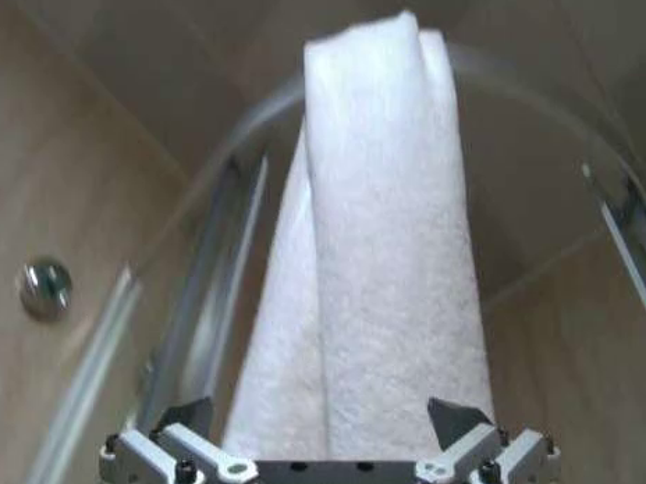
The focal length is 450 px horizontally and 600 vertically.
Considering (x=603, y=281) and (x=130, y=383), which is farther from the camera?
(x=603, y=281)

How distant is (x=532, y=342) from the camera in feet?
3.955

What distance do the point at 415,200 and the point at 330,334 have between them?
0.122 m

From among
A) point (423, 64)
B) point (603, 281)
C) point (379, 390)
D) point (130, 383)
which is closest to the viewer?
point (379, 390)

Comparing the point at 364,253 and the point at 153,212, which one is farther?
the point at 153,212

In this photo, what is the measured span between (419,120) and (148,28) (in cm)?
87.3

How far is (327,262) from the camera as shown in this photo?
0.329 m

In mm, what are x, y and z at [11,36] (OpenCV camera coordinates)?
(-726, -359, 1028)

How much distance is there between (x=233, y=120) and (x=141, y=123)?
0.854 ft

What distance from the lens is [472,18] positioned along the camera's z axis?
1.000 metres

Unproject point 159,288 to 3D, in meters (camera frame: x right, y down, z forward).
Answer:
(-0.351, 0.075, 0.953)

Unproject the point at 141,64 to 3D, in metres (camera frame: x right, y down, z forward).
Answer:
(-0.456, -0.333, 1.126)

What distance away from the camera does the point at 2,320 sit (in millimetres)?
769

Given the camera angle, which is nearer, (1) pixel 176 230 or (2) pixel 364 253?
(2) pixel 364 253

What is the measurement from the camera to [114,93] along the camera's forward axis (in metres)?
1.172

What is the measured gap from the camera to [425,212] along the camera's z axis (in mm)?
355

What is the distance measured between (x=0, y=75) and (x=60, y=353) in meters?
0.507

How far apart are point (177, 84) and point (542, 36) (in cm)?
84.5

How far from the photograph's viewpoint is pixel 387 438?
0.747 feet

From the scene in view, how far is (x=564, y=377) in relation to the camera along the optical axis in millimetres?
1093

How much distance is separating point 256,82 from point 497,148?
59.9 centimetres

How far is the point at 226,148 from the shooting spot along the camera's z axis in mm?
777

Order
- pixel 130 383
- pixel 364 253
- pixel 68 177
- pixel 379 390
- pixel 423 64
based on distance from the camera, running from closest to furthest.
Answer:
pixel 379 390
pixel 364 253
pixel 423 64
pixel 130 383
pixel 68 177
